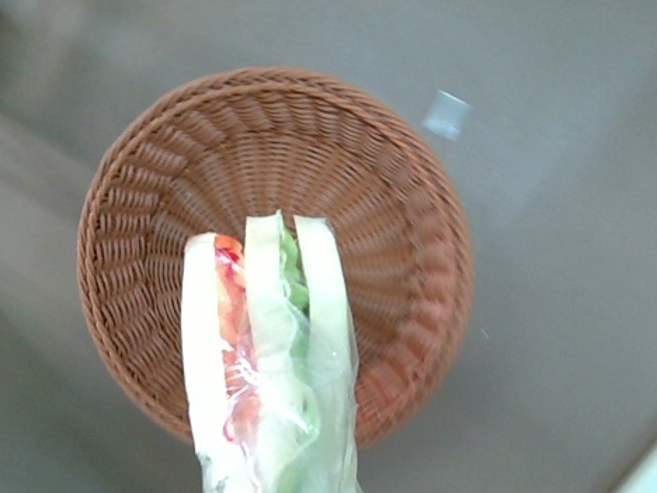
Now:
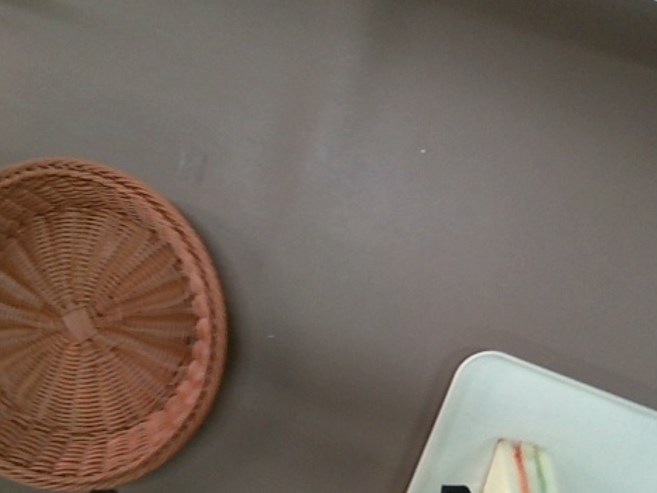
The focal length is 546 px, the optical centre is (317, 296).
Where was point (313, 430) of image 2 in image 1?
[501, 442]
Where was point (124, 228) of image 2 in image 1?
[352, 171]
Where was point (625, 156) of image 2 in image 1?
out of view
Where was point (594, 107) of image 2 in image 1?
out of view
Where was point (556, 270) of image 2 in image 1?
out of view
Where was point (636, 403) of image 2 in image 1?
out of view
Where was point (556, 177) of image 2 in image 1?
out of view
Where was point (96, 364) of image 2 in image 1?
hidden
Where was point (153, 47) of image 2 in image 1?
out of view
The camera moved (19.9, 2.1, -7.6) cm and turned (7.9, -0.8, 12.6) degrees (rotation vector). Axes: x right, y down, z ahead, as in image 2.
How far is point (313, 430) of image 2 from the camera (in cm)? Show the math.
In image 1: (501, 442)
Lens distortion: small
With the camera's turn undone = (501, 442) rotated by (-7.9, 0.8, -12.6) degrees = (555, 479)
Parallax in x = 555 - 313 = 242 px
Pixels from centre = 555 - 317 = 238 px
Depth = (focal length × move right - pixels from centre × move ahead) / parallax = (546 × 19.9 - 238 × (-7.6)) / 242 = (10865.4 - (-1808.8)) / 242 = 12674.2 / 242 = 52.4 cm
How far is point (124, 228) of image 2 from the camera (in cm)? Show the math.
In image 1: (352, 171)
Lens distortion: small
With the camera's turn undone = (352, 171) rotated by (-7.9, 0.8, -12.6) degrees = (339, 242)
Parallax in x = 339 - 124 = 215 px
Pixels from centre = 339 - 317 = 22 px
Depth = (focal length × move right - pixels from centre × move ahead) / parallax = (546 × 19.9 - 22 × (-7.6)) / 215 = (10865.4 - (-167.2)) / 215 = 11032.6 / 215 = 51.3 cm
